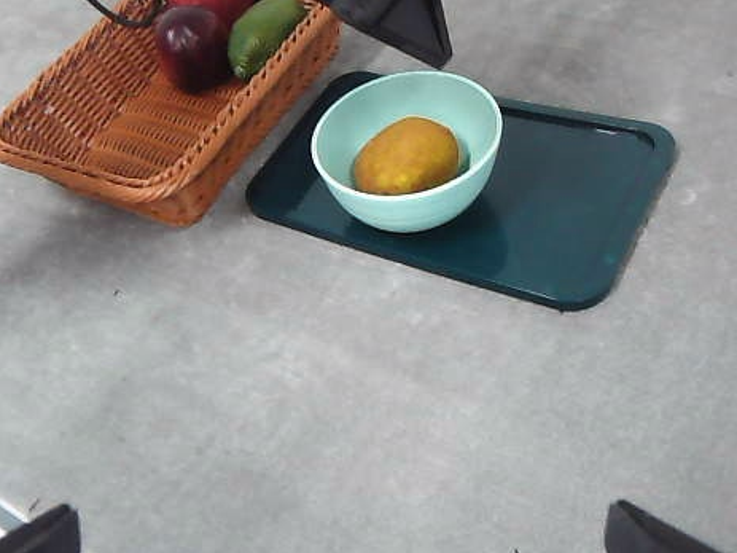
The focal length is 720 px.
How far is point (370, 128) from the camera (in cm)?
48.8
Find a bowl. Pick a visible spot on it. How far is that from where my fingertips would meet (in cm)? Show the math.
Where the fingertips would meet: pixel (347, 526), depth: about 12.3 cm
Bowl: pixel (441, 96), depth: about 47.9 cm
Ahead = object depth - fingertip depth = 47.9 - 12.3 = 35.6 cm
Right of the fingertips: about 6.5 cm
Down from the fingertips: about -20.1 cm
Straight-line distance = sqrt(ahead^2 + right^2 + down^2) = sqrt(35.6^2 + 6.5^2 + (-20.1)^2) = 41.4 cm
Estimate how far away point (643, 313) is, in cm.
41.3
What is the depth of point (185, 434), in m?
0.424
